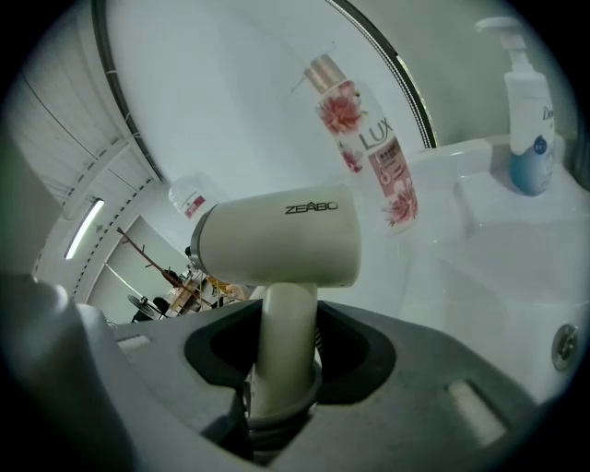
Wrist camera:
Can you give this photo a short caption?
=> Gripping a hair dryer near toiletries
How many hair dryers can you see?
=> One
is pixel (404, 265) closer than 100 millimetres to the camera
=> nope
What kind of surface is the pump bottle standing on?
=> A glossy white sink ledge
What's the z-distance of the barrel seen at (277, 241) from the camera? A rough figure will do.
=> 79 millimetres
